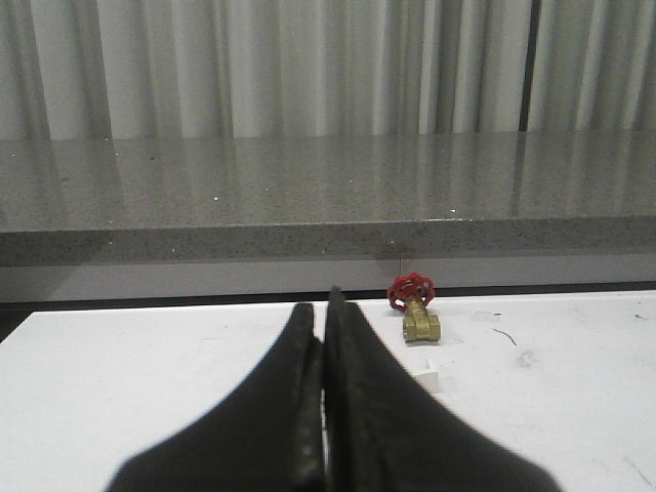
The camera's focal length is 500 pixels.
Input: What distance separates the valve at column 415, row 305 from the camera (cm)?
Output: 51.9 centimetres.
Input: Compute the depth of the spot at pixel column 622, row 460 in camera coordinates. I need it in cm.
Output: 35.3 centimetres.
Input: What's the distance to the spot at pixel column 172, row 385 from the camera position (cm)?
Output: 44.2 centimetres.
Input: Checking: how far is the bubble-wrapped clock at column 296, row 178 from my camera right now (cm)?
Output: No bubble-wrapped clock visible.
